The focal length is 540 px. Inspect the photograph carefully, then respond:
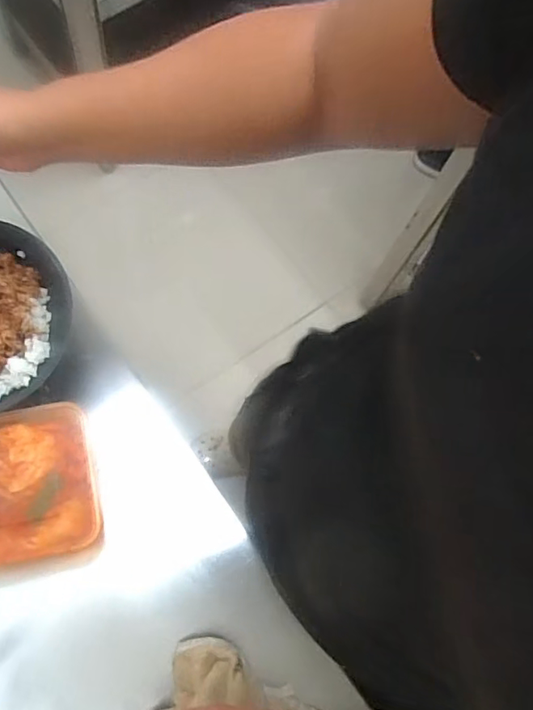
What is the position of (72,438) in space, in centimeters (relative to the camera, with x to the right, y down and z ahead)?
(-15.9, 6.9, 40.8)

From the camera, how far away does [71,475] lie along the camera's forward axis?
395 millimetres

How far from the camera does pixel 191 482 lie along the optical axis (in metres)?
1.174

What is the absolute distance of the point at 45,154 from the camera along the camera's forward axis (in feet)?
1.204

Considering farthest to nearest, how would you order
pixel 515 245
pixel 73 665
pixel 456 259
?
pixel 73 665 > pixel 456 259 > pixel 515 245

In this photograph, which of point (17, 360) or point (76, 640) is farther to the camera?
point (76, 640)

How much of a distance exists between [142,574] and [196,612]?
1.533 feet

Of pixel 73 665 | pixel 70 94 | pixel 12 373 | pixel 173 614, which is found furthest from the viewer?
pixel 173 614

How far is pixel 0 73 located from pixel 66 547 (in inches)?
60.24

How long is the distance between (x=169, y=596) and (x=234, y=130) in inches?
20.83

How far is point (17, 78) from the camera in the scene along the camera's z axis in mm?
1488

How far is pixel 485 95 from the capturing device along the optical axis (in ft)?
0.752

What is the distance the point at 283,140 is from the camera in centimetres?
36.3

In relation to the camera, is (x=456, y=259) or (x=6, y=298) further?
(x=6, y=298)

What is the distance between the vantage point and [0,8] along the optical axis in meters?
1.399

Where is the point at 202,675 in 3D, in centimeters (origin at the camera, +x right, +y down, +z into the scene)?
(-4.9, 23.9, 37.2)

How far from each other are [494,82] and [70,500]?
0.356 meters

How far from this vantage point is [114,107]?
351mm

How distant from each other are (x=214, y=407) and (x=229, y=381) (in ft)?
0.243

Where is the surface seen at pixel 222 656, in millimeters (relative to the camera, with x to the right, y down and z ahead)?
(-34, 228, 381)

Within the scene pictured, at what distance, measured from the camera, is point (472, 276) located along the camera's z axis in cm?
20.5

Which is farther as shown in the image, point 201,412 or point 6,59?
point 6,59

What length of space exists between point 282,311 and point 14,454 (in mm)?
998
